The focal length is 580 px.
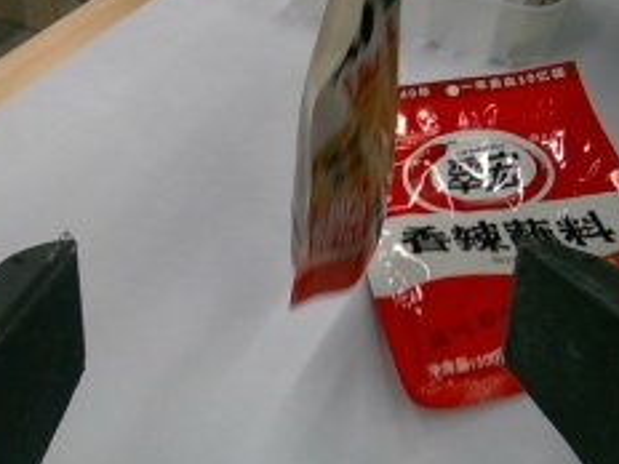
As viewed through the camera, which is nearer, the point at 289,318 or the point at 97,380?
the point at 97,380

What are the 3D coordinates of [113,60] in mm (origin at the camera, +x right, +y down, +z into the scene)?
(-161, -142, 461)

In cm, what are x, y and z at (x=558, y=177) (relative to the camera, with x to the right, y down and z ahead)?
(14.3, -3.1, 35.7)

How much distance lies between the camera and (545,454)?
25.6cm

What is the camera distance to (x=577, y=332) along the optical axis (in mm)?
85

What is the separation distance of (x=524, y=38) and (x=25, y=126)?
362 mm

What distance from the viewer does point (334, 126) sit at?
0.17 metres

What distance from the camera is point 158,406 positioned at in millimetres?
265

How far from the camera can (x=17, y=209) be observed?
350 millimetres

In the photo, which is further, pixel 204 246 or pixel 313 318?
pixel 204 246

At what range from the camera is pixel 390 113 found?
0.20 meters

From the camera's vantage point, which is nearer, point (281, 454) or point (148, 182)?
point (281, 454)

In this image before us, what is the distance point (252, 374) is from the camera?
0.910 ft

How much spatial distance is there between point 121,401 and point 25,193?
0.17m

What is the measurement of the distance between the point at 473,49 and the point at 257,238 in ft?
0.77

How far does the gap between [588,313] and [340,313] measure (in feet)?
0.73

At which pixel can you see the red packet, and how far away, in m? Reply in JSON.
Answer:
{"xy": [494, 228], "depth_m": 0.334}

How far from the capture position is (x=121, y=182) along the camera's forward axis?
0.37m

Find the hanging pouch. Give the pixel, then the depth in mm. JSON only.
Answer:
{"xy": [348, 148], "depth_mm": 184}
